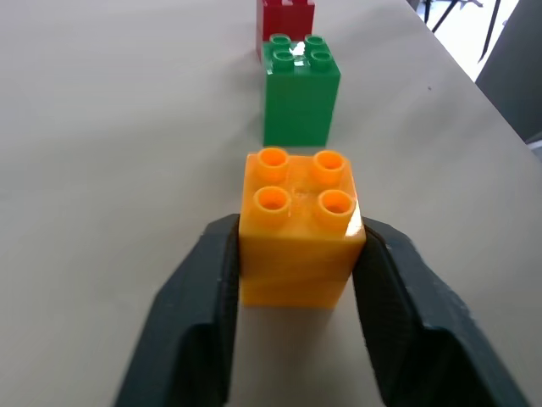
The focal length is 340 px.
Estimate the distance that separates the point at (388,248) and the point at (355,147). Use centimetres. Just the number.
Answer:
9.2
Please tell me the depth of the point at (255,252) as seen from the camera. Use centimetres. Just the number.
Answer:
8.8
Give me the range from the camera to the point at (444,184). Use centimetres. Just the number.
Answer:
14.4
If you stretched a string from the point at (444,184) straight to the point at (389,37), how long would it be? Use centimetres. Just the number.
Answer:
15.3
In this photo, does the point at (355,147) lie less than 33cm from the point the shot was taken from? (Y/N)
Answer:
Y.
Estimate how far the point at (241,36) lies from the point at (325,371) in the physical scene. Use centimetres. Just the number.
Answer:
22.6
